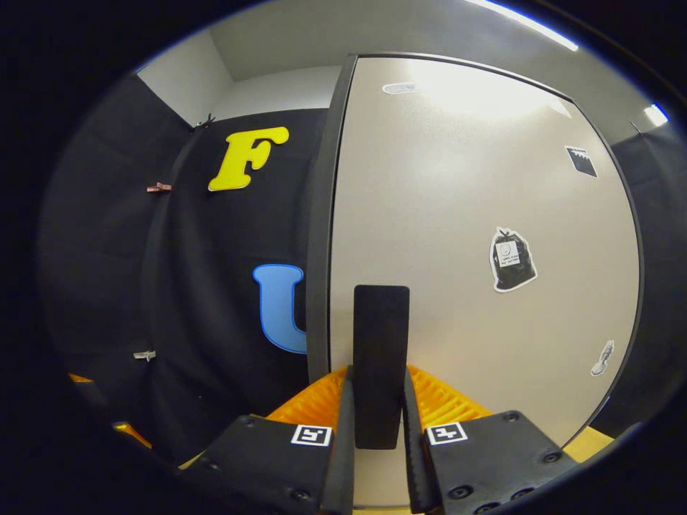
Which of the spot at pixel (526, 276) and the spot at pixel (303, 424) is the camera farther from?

That's the spot at pixel (526, 276).

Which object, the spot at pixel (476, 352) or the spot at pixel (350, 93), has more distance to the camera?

The spot at pixel (350, 93) is further away.

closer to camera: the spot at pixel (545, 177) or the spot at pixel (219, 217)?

the spot at pixel (545, 177)

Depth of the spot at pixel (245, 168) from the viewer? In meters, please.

The camera is 0.679 meters from the spot at pixel (245, 168).

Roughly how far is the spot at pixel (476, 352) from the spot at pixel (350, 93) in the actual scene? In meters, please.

Just about 0.293 meters.

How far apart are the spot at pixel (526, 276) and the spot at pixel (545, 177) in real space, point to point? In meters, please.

They're about 0.110 meters apart.

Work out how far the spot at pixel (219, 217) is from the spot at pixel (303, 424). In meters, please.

That's roughly 0.742 meters.

